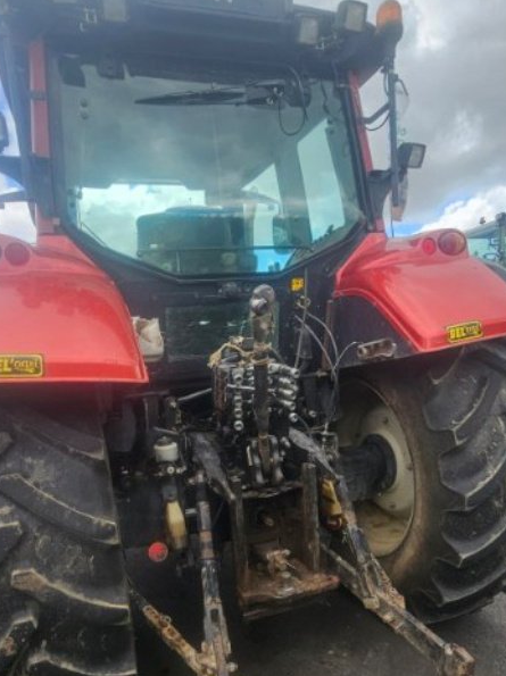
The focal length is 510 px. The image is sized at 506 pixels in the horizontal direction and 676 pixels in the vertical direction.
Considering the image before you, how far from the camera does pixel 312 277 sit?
7.89 ft

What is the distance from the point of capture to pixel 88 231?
2.14 meters

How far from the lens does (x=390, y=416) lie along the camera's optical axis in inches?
83.8

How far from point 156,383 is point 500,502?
139 centimetres

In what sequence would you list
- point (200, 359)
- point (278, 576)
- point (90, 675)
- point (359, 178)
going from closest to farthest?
point (90, 675), point (278, 576), point (200, 359), point (359, 178)

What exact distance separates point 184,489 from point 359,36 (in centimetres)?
207

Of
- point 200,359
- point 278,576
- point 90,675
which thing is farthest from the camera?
point 200,359

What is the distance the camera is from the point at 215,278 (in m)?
2.26

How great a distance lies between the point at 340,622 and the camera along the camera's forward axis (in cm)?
213

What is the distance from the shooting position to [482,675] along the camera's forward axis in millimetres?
1748

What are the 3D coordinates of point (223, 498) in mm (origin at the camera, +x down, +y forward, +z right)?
(577, 1771, -106)

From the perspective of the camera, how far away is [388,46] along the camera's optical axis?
2584mm

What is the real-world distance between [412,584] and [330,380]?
90 centimetres

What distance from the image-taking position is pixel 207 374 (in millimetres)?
2228

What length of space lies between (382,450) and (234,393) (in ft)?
2.56

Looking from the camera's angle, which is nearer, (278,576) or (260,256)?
(278,576)

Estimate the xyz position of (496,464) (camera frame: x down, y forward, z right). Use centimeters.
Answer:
(44, 174, 83)

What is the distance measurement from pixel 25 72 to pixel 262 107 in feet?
3.22

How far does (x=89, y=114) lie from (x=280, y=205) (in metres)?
0.87

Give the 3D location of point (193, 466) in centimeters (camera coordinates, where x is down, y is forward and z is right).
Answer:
(46, 178, -21)

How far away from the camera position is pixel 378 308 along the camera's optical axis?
193 centimetres

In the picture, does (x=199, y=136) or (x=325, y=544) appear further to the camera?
(x=199, y=136)
